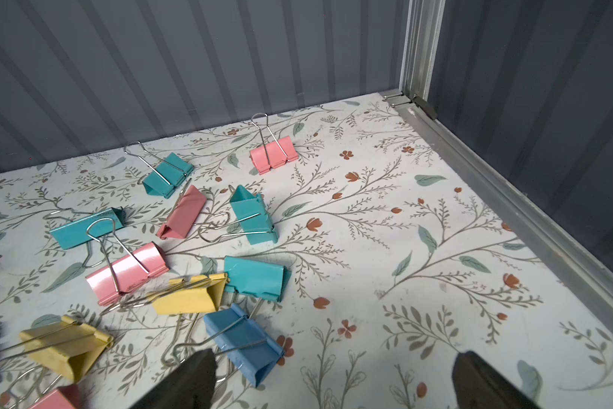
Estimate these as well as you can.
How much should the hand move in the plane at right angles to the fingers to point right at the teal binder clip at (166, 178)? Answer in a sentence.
The offset is 192 mm to the left and 1 mm up.
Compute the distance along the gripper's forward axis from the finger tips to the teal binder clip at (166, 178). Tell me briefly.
Roughly 206 mm.
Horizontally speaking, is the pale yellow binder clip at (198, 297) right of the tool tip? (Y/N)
N
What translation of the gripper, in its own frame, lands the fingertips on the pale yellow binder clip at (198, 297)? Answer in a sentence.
Go 98 mm to the left, 37 mm down and 73 mm forward.
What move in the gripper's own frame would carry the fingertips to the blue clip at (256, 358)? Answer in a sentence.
Move the gripper 51 mm to the left, 54 mm down and 42 mm forward.
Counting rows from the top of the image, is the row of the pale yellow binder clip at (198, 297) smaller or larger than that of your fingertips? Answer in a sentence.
The row number is smaller for the pale yellow binder clip at (198, 297).
